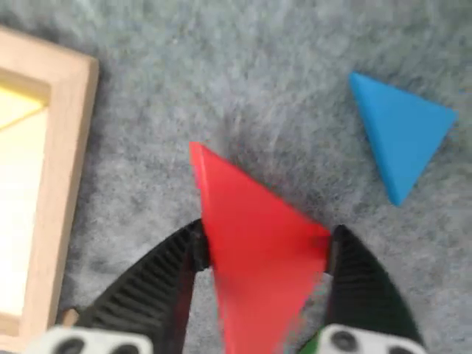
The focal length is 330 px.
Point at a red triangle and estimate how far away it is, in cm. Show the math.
Pixel: (269, 251)
Opposite edges: (210, 252), (328, 230)
Size in the image = √((328 − 210)² + (252 − 230)²) = 120 px
Real size ≈ 4.1 cm
Depth = focal length × real size ÷ size in the image = 330 × 4.1 ÷ 120 = 11.3 cm
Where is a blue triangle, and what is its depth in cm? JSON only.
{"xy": [407, 127], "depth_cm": 9.8}
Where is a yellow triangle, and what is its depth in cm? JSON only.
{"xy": [17, 106], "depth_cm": 9.7}
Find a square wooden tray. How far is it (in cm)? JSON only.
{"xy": [60, 75], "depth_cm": 9.4}
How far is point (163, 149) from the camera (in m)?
0.111
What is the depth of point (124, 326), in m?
0.077
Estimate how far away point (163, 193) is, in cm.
11.8
